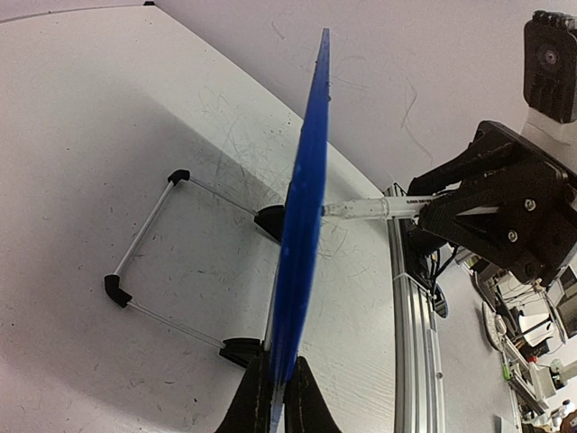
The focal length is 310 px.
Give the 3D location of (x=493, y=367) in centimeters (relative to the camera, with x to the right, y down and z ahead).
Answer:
(53.1, 39.0, 56.9)

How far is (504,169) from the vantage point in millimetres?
129

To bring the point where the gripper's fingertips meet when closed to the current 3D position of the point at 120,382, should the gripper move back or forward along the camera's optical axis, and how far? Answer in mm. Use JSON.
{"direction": "forward", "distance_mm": 68}

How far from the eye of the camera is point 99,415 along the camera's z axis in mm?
138

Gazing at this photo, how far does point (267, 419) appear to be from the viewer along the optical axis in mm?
63

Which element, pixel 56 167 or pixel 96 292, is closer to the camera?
pixel 96 292

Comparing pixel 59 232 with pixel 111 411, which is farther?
pixel 59 232

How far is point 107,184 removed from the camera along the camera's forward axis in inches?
9.73

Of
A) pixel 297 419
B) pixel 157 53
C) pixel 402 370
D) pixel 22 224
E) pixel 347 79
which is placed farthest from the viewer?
pixel 347 79

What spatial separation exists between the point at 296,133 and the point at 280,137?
6.8cm

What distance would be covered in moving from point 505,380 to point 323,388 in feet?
2.310

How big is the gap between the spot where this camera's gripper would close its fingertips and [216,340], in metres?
0.155

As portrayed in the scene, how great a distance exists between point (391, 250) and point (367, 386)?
298mm

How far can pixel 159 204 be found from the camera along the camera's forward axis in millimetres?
274

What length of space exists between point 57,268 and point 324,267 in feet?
0.983

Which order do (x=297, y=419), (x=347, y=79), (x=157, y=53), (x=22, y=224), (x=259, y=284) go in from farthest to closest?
(x=347, y=79), (x=157, y=53), (x=259, y=284), (x=22, y=224), (x=297, y=419)

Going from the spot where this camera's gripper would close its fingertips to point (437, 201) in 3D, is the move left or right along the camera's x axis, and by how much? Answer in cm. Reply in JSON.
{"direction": "right", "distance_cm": 7.7}

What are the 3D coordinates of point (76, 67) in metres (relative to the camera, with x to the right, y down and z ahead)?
(-0.259, -0.182, 0.300)

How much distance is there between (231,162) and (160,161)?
10.4 centimetres

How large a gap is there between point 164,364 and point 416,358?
0.343m

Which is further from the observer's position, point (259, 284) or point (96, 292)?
point (259, 284)

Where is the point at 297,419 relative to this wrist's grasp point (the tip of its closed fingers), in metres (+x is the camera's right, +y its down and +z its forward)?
(0.004, -0.001, -0.030)

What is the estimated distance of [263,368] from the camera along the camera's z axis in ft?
0.267

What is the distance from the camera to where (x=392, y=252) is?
542 millimetres

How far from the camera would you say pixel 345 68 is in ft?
1.938

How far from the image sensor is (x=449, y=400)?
14.69 inches

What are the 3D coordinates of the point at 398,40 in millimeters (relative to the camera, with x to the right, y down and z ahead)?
(241, -351, 534)
